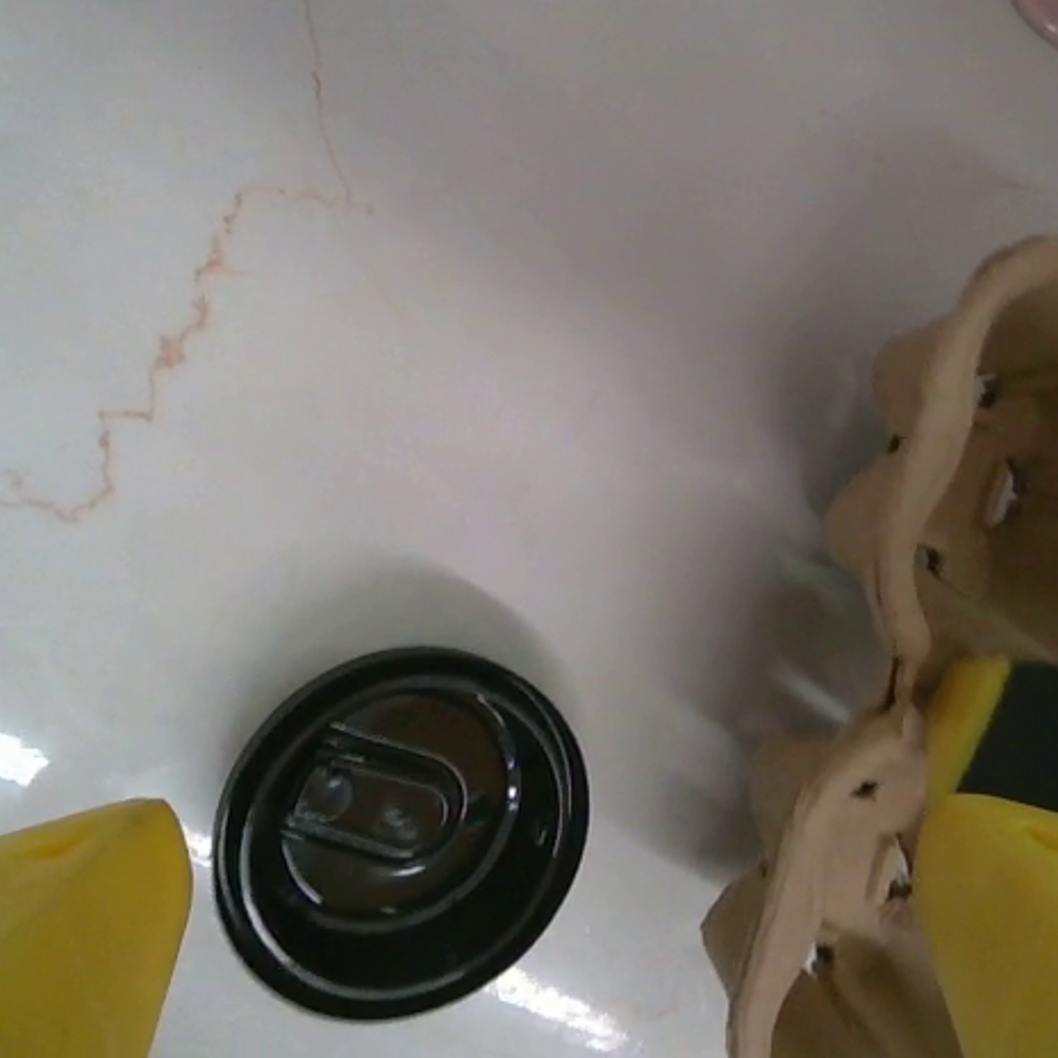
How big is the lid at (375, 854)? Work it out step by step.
Real size ≈ 8.8 cm
Endpoints: (257, 973), (538, 692)
Apparent size = sqrt((538 - 257)^2 + (973 - 692)^2) = 397 px
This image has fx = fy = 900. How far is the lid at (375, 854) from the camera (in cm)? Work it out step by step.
Distance = focal length * real size / apparent size = 900 * 8.8 / 397 = 19.9 cm
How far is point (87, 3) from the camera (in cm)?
19.6
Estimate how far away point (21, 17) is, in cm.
19.2
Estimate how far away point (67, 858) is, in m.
0.077
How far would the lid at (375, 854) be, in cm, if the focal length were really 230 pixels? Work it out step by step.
Distance = focal length * real size / apparent size = 230 * 8.8 / 397 = 5.1 cm
